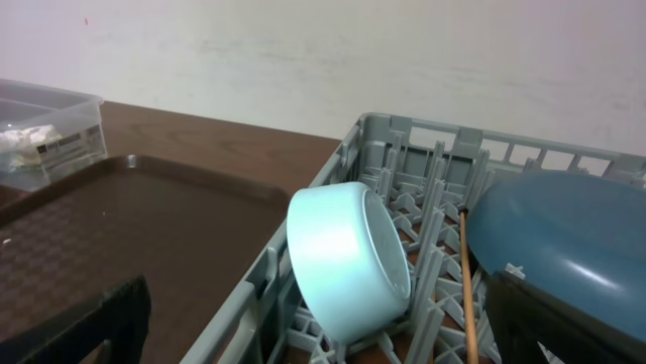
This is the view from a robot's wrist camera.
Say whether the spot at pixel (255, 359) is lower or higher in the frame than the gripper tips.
lower
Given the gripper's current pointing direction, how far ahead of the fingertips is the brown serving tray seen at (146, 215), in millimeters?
262 mm
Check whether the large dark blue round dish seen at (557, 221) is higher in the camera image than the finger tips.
yes
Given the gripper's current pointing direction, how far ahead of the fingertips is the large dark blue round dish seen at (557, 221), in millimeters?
149 mm
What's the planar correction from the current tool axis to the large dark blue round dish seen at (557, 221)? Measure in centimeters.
18.6 cm to the right; 6.5 cm down
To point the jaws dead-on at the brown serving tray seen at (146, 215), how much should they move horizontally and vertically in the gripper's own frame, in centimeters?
20.8 cm to the left; 12.8 cm down
